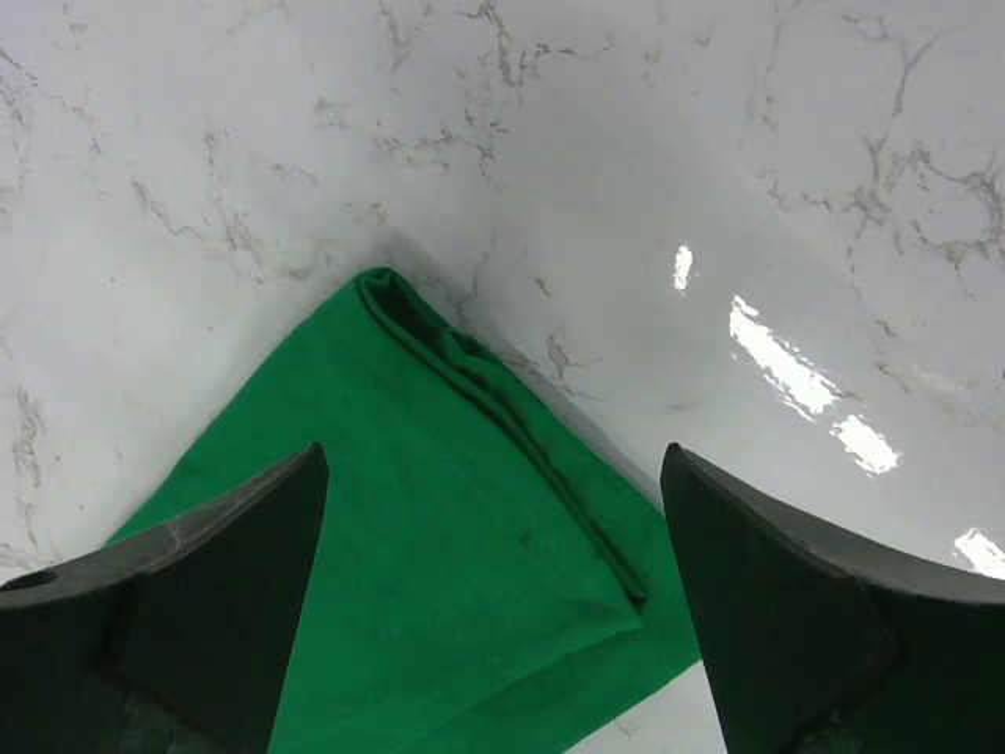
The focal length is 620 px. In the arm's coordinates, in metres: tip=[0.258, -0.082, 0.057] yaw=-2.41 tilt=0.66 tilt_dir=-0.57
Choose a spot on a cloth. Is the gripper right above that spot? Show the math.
Cloth: at (493, 605)
Spot straight below the gripper: (518, 418)
Offset right in the image ~ -0.009 m
Offset up in the image ~ -0.070 m
Image right, in the arm's axes = (cos(yaw), sin(yaw)) = (cos(-2.41), sin(-2.41)) = (-0.744, -0.668)
Image up, in the arm's axes = (-sin(yaw), cos(yaw)) = (0.668, -0.744)
Move = offset right * image right + offset up * image up = -0.009 * (-0.744, -0.668) + (-0.070) * (0.668, -0.744) = (-0.040, 0.058) m
New position = tip + move = (0.258, -0.082) + (-0.040, 0.058) = (0.218, -0.024) m
Length of the move = sqrt((-0.040)**2 + 0.058**2) = 0.070 m
Lined up (within 0.02 m)? 0.070 >= 0.02, so no
